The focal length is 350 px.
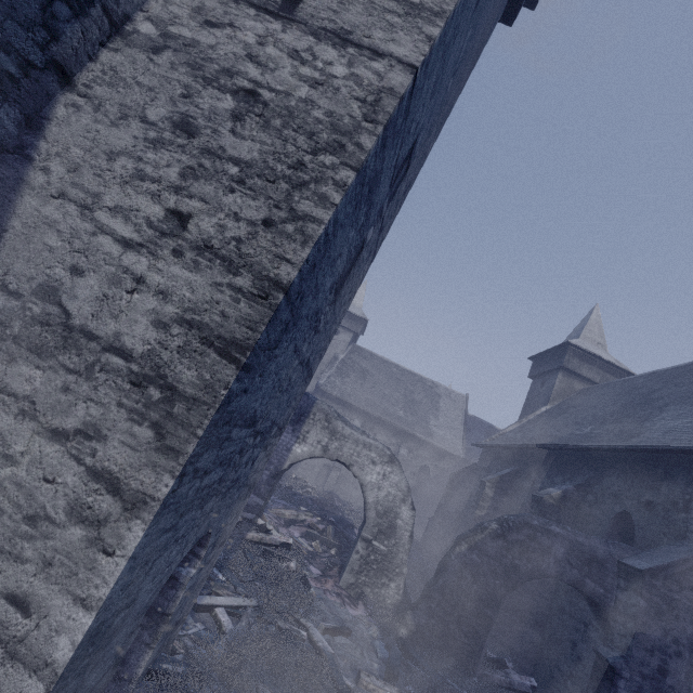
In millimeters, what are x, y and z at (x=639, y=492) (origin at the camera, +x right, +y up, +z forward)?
(8176, -4065, 9672)

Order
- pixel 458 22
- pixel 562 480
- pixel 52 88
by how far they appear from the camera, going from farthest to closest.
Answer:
pixel 562 480
pixel 458 22
pixel 52 88

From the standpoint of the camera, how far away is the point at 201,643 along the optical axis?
4.51 metres

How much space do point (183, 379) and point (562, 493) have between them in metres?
13.5

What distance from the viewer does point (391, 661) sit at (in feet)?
22.1

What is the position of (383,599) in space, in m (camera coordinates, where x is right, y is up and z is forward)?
(0.99, -6.70, 9.19)

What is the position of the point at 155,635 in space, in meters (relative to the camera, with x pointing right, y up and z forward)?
(-2.08, -3.13, 3.76)

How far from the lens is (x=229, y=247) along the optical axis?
2.54 meters

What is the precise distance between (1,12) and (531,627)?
15.8m

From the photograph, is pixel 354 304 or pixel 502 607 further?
pixel 354 304

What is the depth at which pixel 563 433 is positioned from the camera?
1491 centimetres

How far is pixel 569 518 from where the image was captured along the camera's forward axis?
37.8ft

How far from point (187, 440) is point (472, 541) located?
8.78 m

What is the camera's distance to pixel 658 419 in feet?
36.8

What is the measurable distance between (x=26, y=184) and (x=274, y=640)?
20.8 ft

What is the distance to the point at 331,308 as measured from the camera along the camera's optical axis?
4496 millimetres

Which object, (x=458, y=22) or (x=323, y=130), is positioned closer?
(x=323, y=130)

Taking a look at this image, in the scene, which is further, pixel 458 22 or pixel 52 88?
pixel 458 22

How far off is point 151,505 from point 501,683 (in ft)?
33.2

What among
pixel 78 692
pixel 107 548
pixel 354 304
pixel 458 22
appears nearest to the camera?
pixel 107 548

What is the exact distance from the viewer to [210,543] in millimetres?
4004

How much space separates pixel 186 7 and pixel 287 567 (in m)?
9.76

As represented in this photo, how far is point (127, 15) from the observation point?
3078 mm
